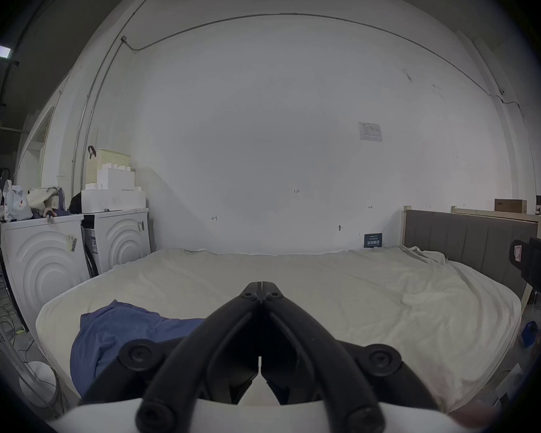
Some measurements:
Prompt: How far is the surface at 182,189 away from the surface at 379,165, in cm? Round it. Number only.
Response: 166

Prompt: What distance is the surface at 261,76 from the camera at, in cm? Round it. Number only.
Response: 122

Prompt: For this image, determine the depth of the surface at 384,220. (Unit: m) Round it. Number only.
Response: 1.27

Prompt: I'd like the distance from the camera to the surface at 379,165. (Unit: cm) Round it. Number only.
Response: 124

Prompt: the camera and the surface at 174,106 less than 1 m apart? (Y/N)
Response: N

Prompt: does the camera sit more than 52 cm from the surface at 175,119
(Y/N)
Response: Y

